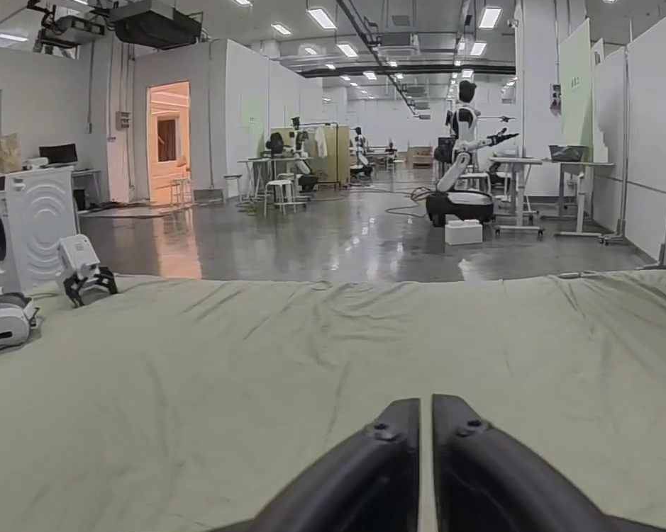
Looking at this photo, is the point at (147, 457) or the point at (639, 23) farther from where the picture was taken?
point at (639, 23)

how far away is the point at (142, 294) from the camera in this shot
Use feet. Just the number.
3.5

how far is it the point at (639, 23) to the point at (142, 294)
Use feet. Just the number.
27.5

